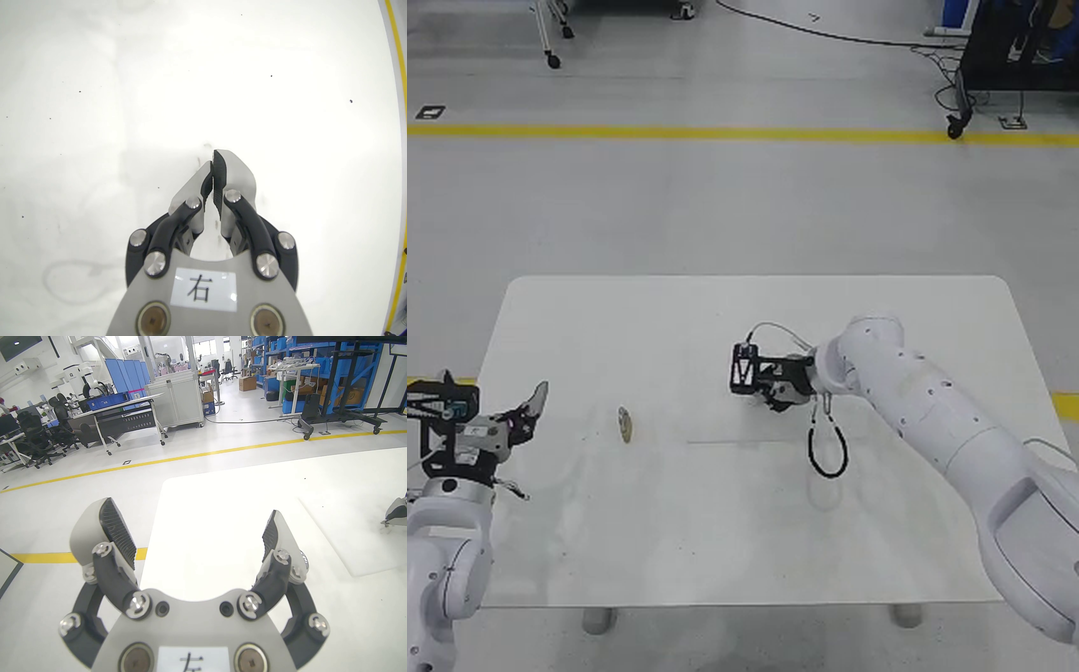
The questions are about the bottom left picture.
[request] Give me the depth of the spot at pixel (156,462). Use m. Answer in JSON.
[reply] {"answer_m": 2.15}
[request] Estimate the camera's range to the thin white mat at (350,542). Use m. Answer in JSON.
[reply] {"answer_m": 0.27}
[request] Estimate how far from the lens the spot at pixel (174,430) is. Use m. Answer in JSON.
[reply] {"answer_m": 3.01}
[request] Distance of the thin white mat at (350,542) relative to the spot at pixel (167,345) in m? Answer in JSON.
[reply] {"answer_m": 3.40}
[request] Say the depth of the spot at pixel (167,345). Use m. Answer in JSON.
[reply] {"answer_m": 2.27}
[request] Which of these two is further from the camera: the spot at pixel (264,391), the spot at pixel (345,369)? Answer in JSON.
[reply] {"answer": "spot at pixel (264,391)"}
